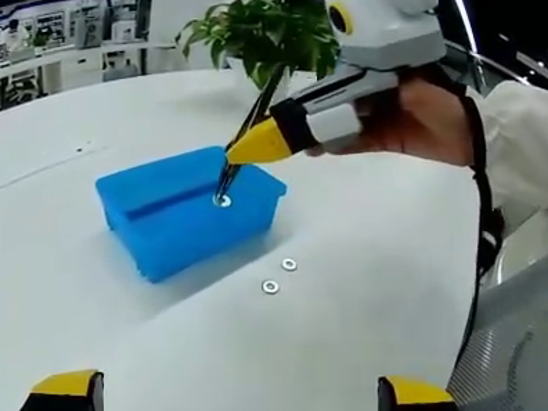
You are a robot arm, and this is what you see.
depth of the container @ (161, 242) -> 21.5 centimeters
depth of the spot at (372, 75) -> 17.9 centimeters
depth of the tweezers @ (227, 177) -> 22.9 centimeters
depth of the loose washers @ (270, 287) -> 26.1 centimeters
depth of the spot at (386, 312) -> 26.0 centimeters
